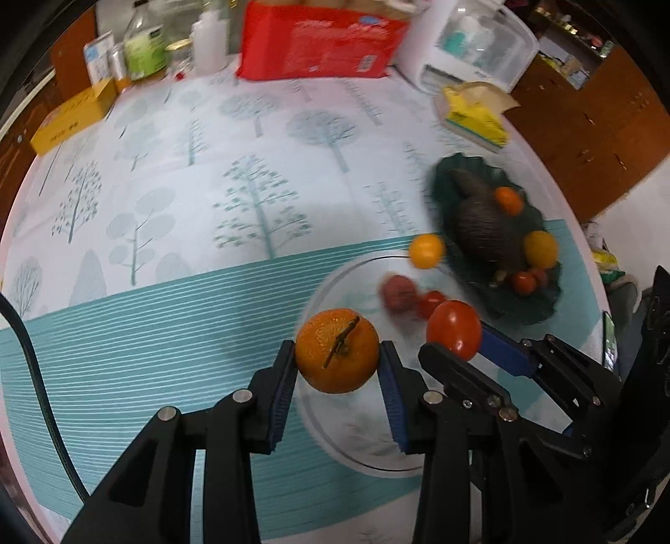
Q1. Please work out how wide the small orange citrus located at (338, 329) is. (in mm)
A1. Close to 35 millimetres.

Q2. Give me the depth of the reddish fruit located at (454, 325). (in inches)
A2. It's roughly 5.0 inches from the lens.

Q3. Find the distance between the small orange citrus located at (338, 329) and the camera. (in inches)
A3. Estimated at 4.1 inches.

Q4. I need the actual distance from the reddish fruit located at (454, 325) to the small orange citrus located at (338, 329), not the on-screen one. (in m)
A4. That's roughly 0.068 metres.

